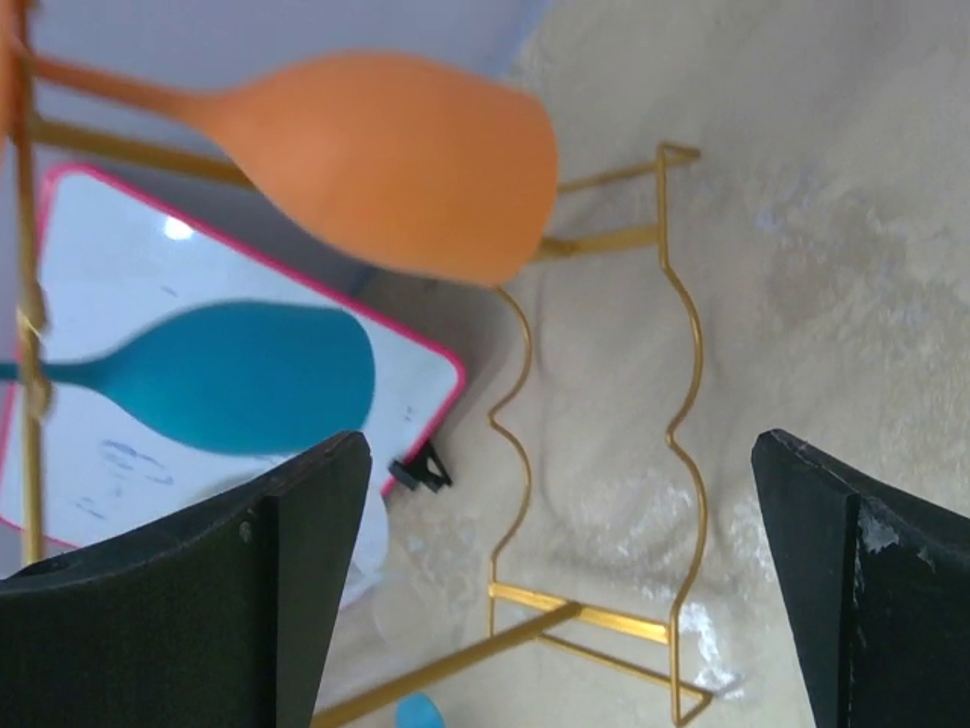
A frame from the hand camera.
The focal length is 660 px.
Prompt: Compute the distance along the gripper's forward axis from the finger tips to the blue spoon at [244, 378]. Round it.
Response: 10 cm

